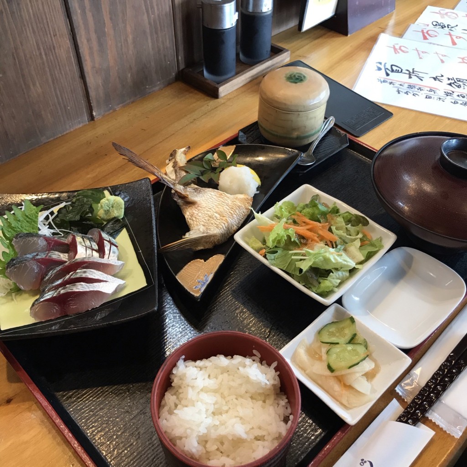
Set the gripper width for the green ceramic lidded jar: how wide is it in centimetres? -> About 8.3 centimeters.
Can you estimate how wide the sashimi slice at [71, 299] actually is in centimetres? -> About 2.2 centimeters.
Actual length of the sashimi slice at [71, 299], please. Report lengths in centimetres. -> About 7.6 centimeters.
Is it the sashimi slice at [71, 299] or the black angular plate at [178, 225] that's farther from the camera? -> The black angular plate.
